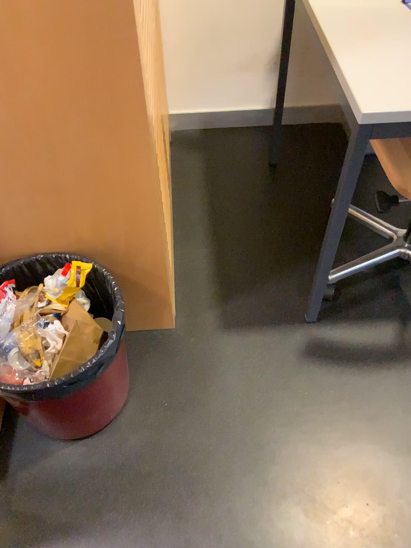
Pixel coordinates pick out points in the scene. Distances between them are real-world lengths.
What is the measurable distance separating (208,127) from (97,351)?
4.31 feet

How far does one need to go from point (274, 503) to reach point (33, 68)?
107cm

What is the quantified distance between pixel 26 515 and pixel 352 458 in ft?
2.65

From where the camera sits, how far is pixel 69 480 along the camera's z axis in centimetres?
120

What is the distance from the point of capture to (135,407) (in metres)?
1.32

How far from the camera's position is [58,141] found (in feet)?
3.09

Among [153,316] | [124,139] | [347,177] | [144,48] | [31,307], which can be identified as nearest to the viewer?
[144,48]

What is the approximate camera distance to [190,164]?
1974mm

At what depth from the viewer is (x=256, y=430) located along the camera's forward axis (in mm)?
1274

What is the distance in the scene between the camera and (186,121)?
2092mm

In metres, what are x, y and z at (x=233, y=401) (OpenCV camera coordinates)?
(0.08, 0.35, 1.33)

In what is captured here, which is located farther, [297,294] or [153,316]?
[297,294]

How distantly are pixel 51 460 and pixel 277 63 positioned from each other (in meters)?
1.42

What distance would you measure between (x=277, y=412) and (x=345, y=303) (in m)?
0.44

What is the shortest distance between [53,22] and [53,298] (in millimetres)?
598

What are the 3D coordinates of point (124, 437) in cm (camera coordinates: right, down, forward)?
(-21, 43, 127)

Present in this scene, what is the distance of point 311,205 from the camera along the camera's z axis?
1.82 metres

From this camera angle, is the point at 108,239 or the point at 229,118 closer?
the point at 108,239

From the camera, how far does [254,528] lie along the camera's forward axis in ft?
3.71

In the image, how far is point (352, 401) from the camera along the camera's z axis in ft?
4.34

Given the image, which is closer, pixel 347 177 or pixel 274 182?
pixel 347 177

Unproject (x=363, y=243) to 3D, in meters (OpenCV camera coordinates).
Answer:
(0.54, -0.10, 1.65)

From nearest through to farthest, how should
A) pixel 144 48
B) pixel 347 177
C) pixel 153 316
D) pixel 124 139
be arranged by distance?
pixel 144 48
pixel 124 139
pixel 347 177
pixel 153 316
